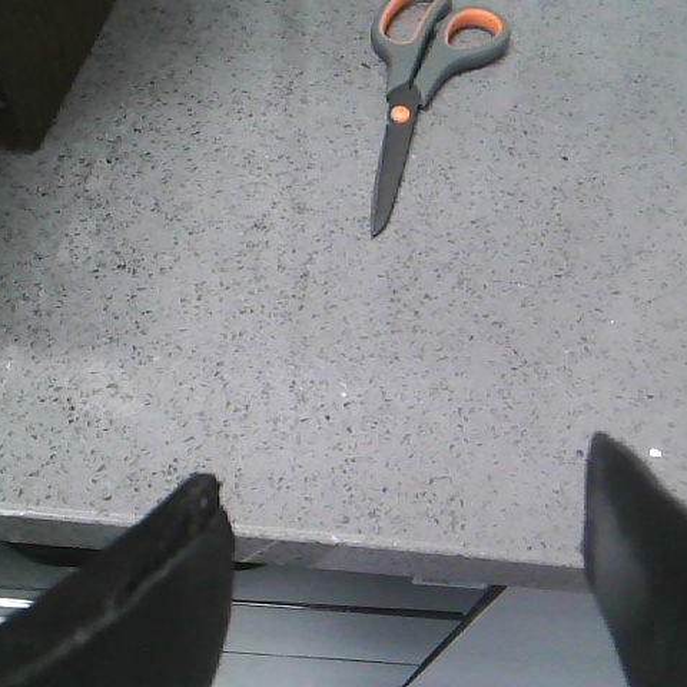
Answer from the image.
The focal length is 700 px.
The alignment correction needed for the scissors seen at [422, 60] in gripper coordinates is 9 millimetres to the right and 71 millimetres up.
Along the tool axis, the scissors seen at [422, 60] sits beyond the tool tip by 334 millimetres.
